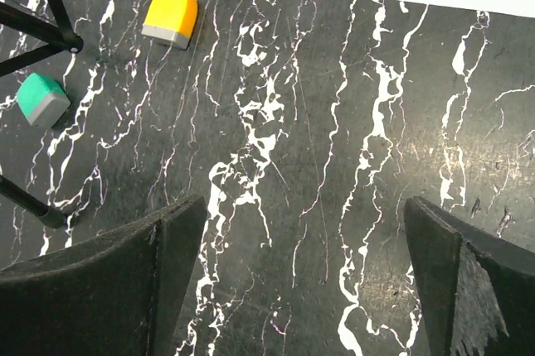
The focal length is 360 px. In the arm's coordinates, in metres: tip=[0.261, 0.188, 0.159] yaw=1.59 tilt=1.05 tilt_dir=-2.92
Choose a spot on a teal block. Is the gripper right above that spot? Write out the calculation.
Teal block: at (43, 101)
Spot straight below the gripper: (370, 208)
Offset right in the image ~ -0.340 m
Offset up in the image ~ 0.116 m
Image right, in the arm's axes = (cos(yaw), sin(yaw)) = (cos(1.59), sin(1.59)) = (-0.019, 1.000)
Image up, in the arm's axes = (-sin(yaw), cos(yaw)) = (-1.000, -0.019)
Move = offset right * image right + offset up * image up = -0.340 * (-0.019, 1.000) + 0.116 * (-1.000, -0.019) = (-0.110, -0.342) m
New position = tip + move = (0.261, 0.188) + (-0.110, -0.342) = (0.151, -0.154) m
Distance to move = sqrt((-0.110)**2 + (-0.342)**2) = 0.359 m
Lined up (within 0.02 m)? 0.359 >= 0.02, so no
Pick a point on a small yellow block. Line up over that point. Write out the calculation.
Small yellow block: at (170, 18)
Spot straight below the gripper: (370, 208)
Offset right in the image ~ -0.180 m
Offset up in the image ~ 0.179 m
Image right, in the arm's axes = (cos(yaw), sin(yaw)) = (cos(1.59), sin(1.59)) = (-0.019, 1.000)
Image up, in the arm's axes = (-sin(yaw), cos(yaw)) = (-1.000, -0.019)
Move = offset right * image right + offset up * image up = -0.180 * (-0.019, 1.000) + 0.179 * (-1.000, -0.019) = (-0.176, -0.183) m
New position = tip + move = (0.261, 0.188) + (-0.176, -0.183) = (0.085, 0.005) m
Distance to move = sqrt((-0.176)**2 + (-0.183)**2) = 0.254 m
Lined up already (within 0.02 m)? 0.254 >= 0.02, so no
